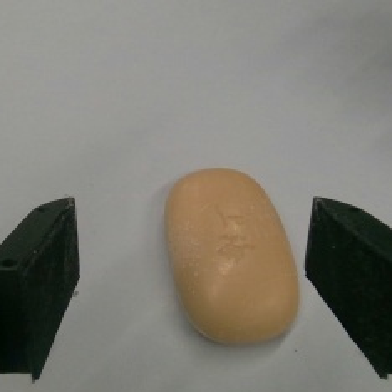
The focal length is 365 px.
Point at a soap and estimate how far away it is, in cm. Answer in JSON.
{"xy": [230, 252], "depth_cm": 16.5}
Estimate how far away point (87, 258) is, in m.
0.189
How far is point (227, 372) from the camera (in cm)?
15.8
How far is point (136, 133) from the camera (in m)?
0.239
